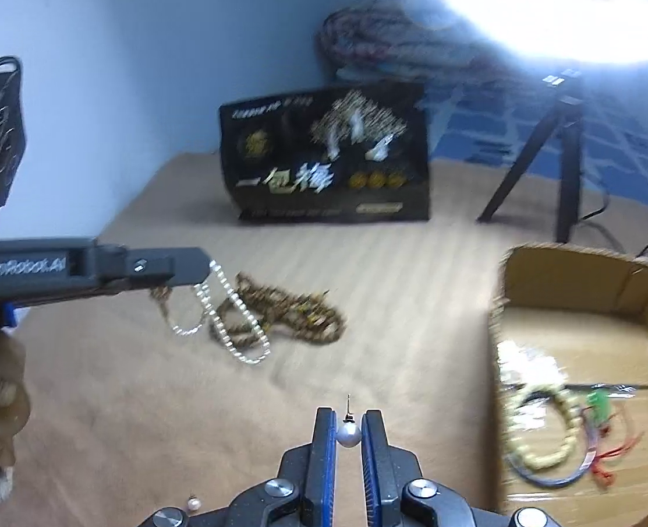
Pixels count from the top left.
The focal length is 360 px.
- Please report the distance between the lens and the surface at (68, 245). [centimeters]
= 9.7
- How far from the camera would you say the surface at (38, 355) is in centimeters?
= 34.2
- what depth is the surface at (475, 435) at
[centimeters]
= 20.1
